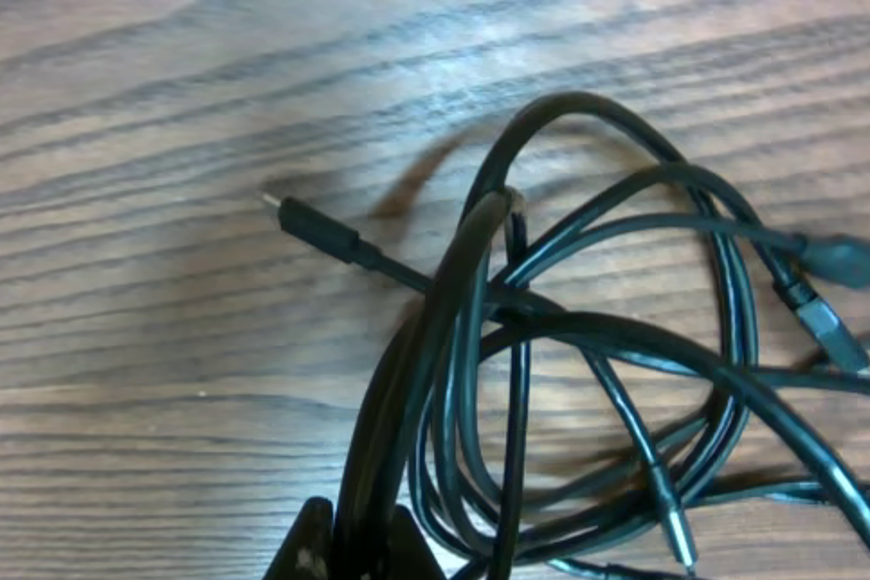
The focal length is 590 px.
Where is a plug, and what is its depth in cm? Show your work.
Location: (854, 262)
Edge pixels: (851, 286), (862, 239)
Size in the image = √((862 - 851)² + (286 - 239)²) = 48 px
Physical size ≈ 1.4 cm
Distance from the camera = focal length · physical size / size in the image = 590 · 1.4 / 48 = 17.2 cm
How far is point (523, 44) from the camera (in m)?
0.159
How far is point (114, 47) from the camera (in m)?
0.154
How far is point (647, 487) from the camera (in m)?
0.191
